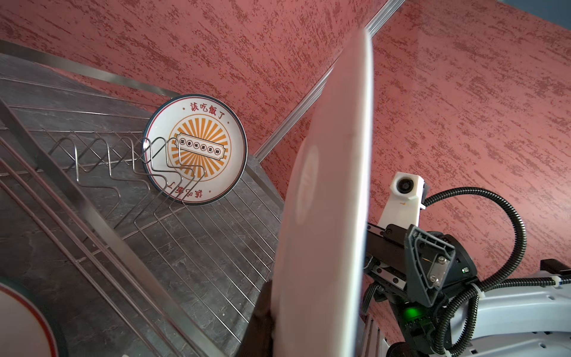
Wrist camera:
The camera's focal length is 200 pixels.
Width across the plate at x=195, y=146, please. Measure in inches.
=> 6.8 inches
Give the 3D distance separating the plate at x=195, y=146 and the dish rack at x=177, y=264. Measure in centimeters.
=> 17.9 centimeters
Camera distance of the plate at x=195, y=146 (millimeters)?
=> 352 millimeters
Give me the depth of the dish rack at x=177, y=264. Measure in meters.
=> 0.294 meters
